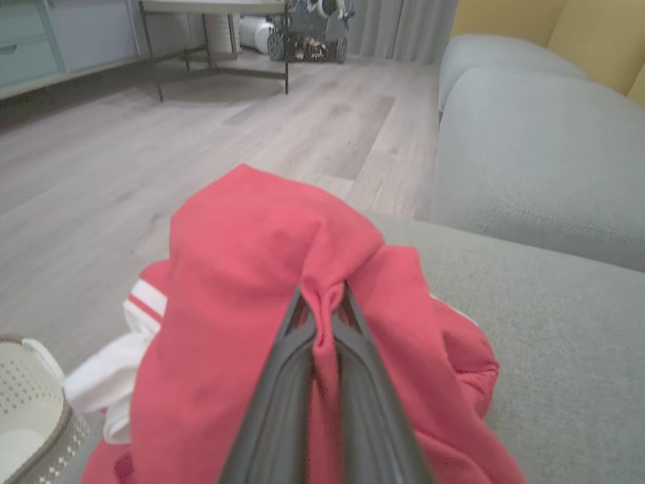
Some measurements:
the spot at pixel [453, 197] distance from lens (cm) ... 61
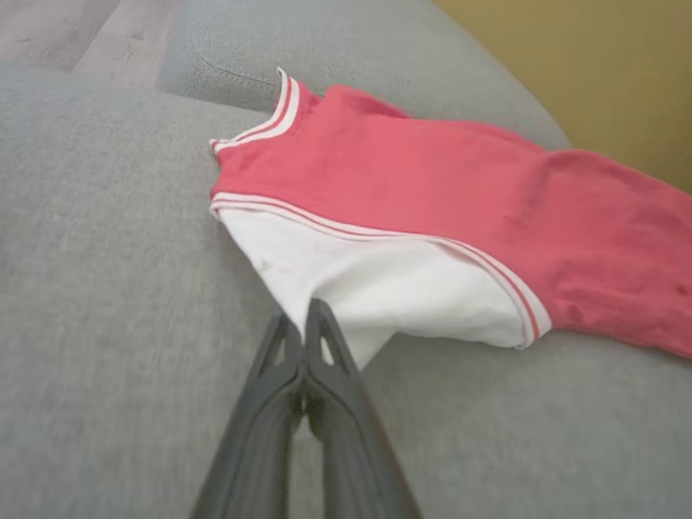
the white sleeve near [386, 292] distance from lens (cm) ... 15
